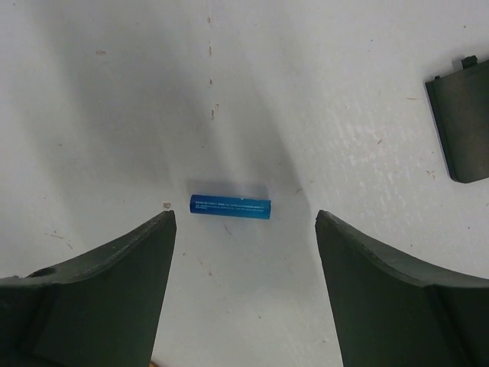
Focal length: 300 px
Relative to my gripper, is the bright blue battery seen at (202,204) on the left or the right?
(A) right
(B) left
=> (B)
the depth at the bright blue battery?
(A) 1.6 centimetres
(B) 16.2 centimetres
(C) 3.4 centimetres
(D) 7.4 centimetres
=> (B)
